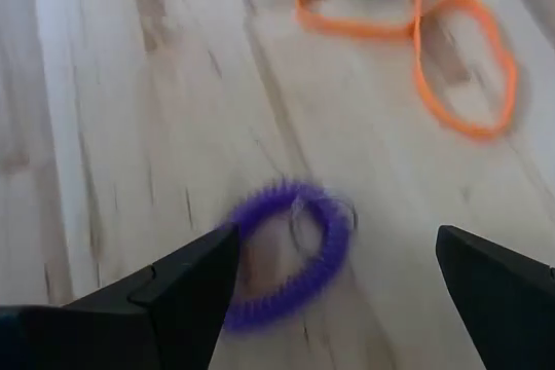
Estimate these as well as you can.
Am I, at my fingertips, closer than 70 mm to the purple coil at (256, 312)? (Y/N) Y
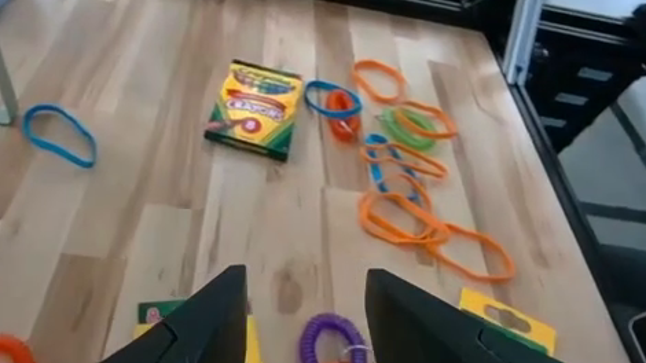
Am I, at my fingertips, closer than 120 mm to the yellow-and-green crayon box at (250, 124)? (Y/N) N
